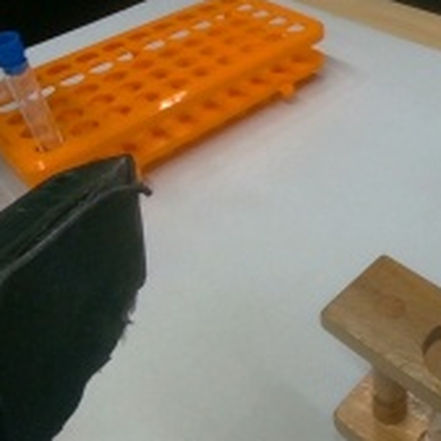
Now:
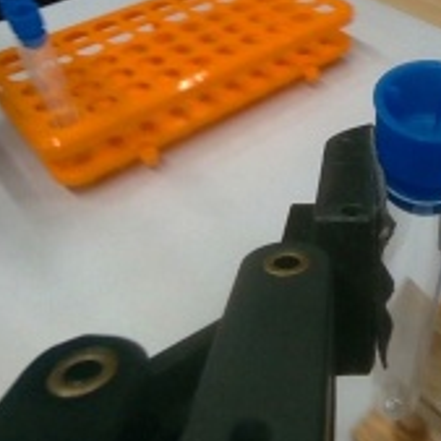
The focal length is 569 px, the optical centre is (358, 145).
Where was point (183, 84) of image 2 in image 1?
[162, 105]
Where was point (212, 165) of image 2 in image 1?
[195, 181]
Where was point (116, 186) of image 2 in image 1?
hidden
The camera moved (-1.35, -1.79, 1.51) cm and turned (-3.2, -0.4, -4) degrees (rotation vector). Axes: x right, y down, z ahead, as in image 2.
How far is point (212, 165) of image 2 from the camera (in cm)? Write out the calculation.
Same point in image 1: (195, 181)
Lens distortion: small
Corrected for the turn = (195, 181) rotated by (3.2, 0.4, 4) degrees = (199, 138)
Parallax in y = 138 - 165 = -27 px
Pixels from centre = 138 - 145 = -7 px
Depth = (focal length * move down - pixels from centre * move ahead) / parallax = (569 * (-1.79) - (-7) * 1.51) / (-27) = (-1018.51 - (-10.57)) / (-27) = -1007.94 / (-27) = 37.3 cm
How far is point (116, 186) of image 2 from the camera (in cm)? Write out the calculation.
Same point in image 1: hidden, so can't triangulate
Estimated depth ≈ 35.6 cm
